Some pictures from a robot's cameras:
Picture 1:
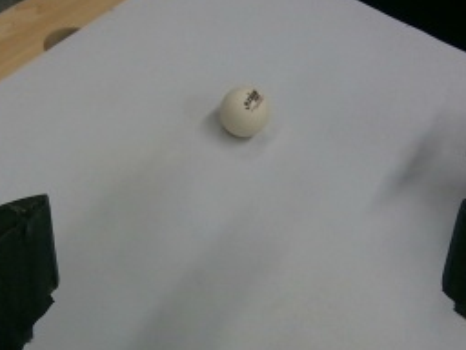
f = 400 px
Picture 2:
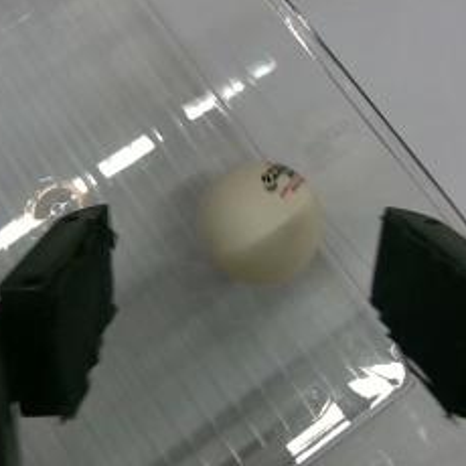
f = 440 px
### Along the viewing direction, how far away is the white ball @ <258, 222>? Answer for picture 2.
approx. 14 centimeters

